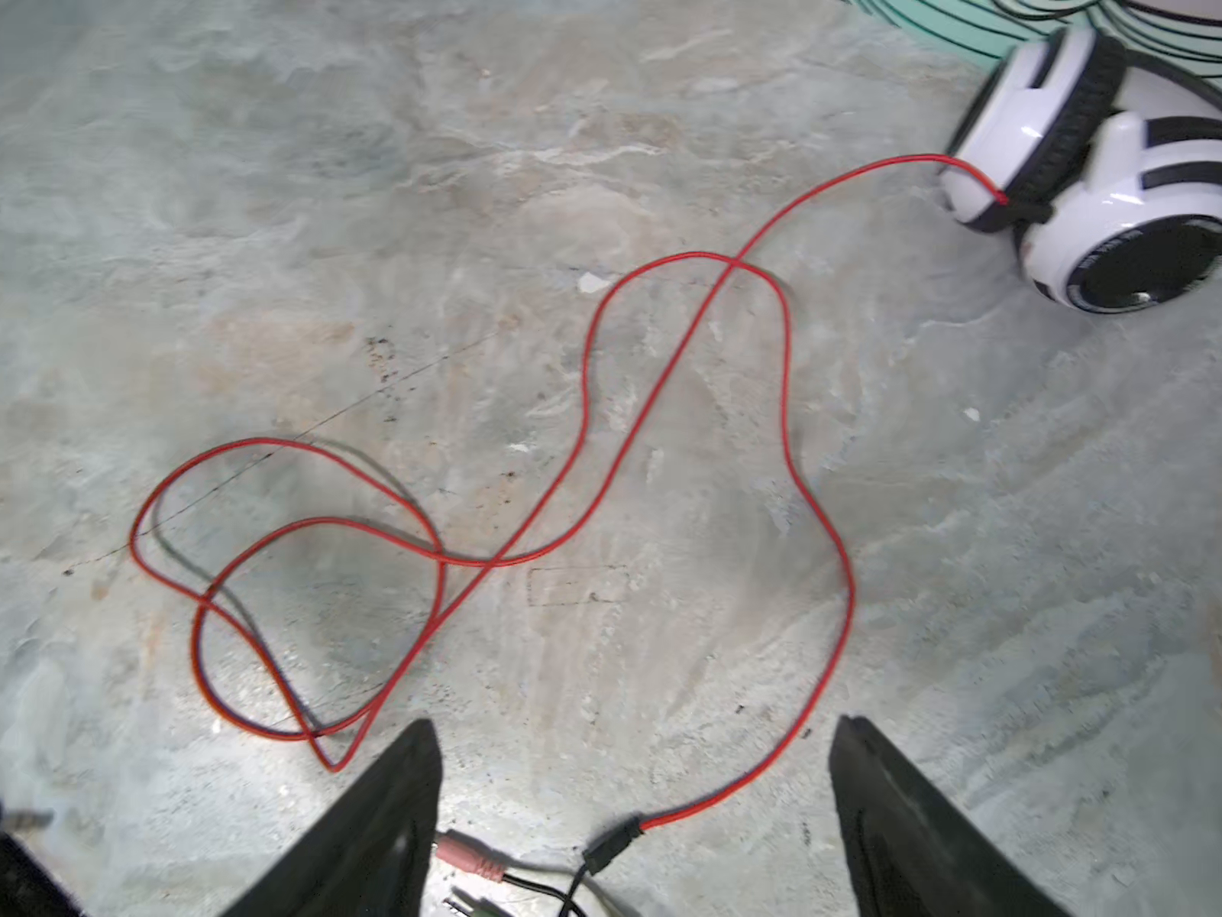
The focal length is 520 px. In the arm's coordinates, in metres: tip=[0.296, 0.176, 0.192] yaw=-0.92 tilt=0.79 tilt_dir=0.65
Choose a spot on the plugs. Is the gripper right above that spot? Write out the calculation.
Plugs: pixel (468, 862)
Spot straight below the gripper: (628, 673)
Offset right in the image ≈ -0.075 m
Offset up in the image ≈ -0.077 m
Image right, in the arm's axes = (cos(yaw), sin(yaw)) = (cos(-0.92), sin(-0.92)) = (0.606, -0.796)
Image up, in the arm's axes = (-sin(yaw), cos(yaw)) = (0.796, 0.606)
Move = offset right × image right + offset up × image up = -0.075 × (0.606, -0.796) + (-0.077) × (0.796, 0.606) = (-0.107, 0.013) m
Goal = tip + move = (0.296, 0.176) + (-0.107, 0.013) = (0.189, 0.189) m
Length of the move = √((-0.107)² + 0.013²) = 0.108 m
Lined up (within 0.02 m)? 0.108 ≥ 0.02, so no
